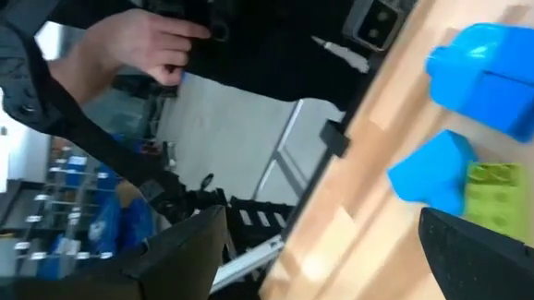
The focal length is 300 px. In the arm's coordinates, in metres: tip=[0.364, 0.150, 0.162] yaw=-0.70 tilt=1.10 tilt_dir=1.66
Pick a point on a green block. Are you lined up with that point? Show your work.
Green block: pixel (495, 210)
Where the gripper would land if lowered straight down: (517, 242)
Offset right in the picture ≈ -0.001 m
Offset up in the picture ≈ 0.020 m
Picture right, in the arm's axes = (cos(yaw), sin(yaw)) = (cos(-0.70), sin(-0.70)) = (0.765, -0.644)
Picture up, in the arm's axes = (-sin(yaw), cos(yaw)) = (0.644, 0.765)
Move = offset right · picture right + offset up · picture up = -0.001 · (0.765, -0.644) + 0.020 · (0.644, 0.765) = (0.012, 0.016) m
Target = tip + move = (0.364, 0.150) + (0.012, 0.016) = (0.376, 0.166) m
Length of the move = √(0.012² + 0.016²) = 0.02000 m
Lined up (within 0.02 m)? 0.02000 ≥ 0.02, so no
